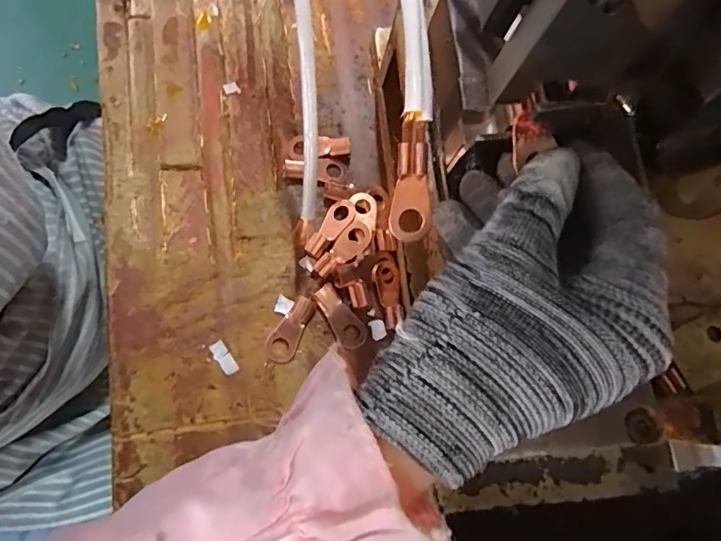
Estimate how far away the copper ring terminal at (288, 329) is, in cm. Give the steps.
Opposite edges: (306, 296), (273, 363)
Actual span ≈ 4.5 cm
Span in the image = √((306 − 273)² + (363 − 296)²) = 75 px
Focal length ≈ 510 px
Depth = focal length × actual span ÷ span in the image = 510 × 4.5 ÷ 75 = 30.6 cm
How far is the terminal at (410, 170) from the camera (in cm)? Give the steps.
Opposite edges: (420, 116), (406, 243)
Actual span ≈ 5.5 cm
Span in the image = √((420 − 406)² + (243 − 116)²) = 128 px
Depth = focal length × actual span ÷ span in the image = 510 × 5.5 ÷ 128 = 21.9 cm
